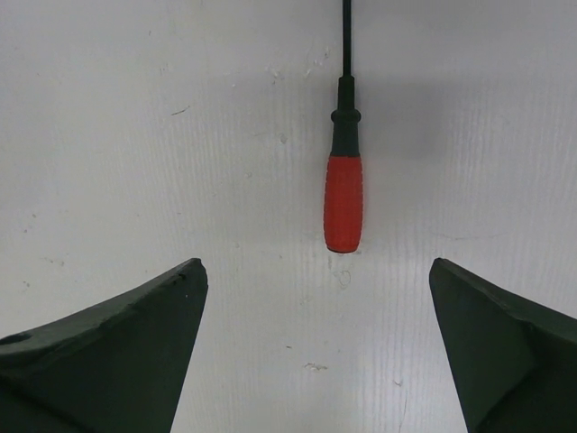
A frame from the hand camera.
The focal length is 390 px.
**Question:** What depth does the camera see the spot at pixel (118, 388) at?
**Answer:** 0.089 m

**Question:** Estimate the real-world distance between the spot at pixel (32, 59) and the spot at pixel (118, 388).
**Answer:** 0.249 m

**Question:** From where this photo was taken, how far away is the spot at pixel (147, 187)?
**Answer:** 0.266 m

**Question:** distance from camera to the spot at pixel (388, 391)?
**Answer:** 0.272 m

